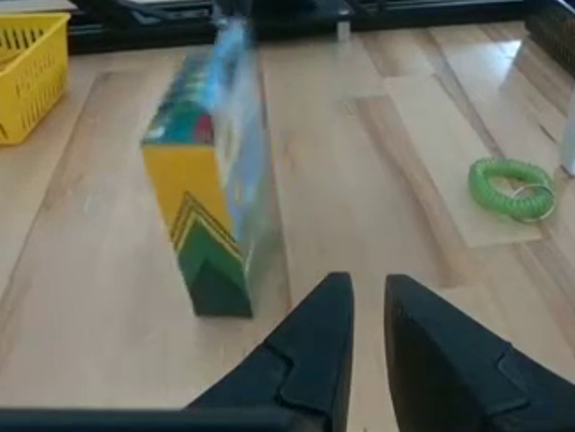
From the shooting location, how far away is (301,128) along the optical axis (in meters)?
0.396

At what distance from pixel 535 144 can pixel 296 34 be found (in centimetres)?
24.8

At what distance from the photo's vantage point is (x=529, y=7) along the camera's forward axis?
0.484m

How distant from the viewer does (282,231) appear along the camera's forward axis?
0.310 meters

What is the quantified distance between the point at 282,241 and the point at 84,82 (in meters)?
0.266

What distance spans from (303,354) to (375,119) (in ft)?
1.124

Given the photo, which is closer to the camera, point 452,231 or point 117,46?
point 452,231

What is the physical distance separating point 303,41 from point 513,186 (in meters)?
0.264

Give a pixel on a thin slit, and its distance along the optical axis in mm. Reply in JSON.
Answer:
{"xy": [368, 300], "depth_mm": 266}

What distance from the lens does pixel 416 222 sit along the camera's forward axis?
308 mm

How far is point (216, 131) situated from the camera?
20.2cm

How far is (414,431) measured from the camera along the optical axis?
85 mm

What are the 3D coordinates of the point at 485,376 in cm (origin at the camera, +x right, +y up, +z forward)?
(2.3, -1.9, 6.6)

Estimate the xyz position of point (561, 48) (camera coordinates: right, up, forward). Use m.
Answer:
(0.220, 0.134, 0.441)

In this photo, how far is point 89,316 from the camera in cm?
27.1

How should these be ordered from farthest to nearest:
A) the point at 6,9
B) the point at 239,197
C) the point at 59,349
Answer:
the point at 6,9 > the point at 59,349 > the point at 239,197

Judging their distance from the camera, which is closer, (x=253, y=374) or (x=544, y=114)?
(x=253, y=374)

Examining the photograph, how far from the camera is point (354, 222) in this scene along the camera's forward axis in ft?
1.023
